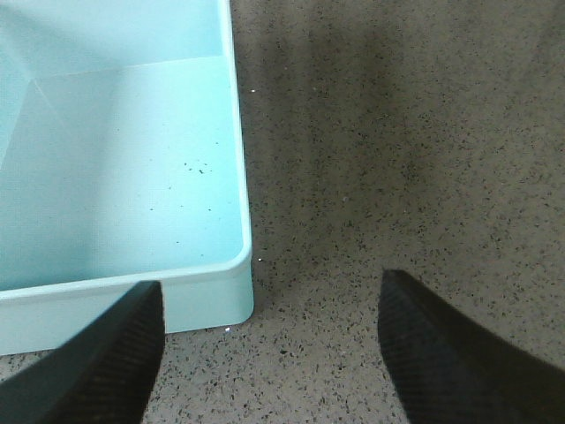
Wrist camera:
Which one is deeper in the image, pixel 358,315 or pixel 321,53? That's pixel 321,53.
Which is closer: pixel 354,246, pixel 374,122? Pixel 354,246 is nearer the lens.
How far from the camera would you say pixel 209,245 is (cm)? About 33.2 centimetres.
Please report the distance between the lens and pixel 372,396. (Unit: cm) That's 26.7 centimetres.
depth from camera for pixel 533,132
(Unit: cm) Depth: 38.2 centimetres.
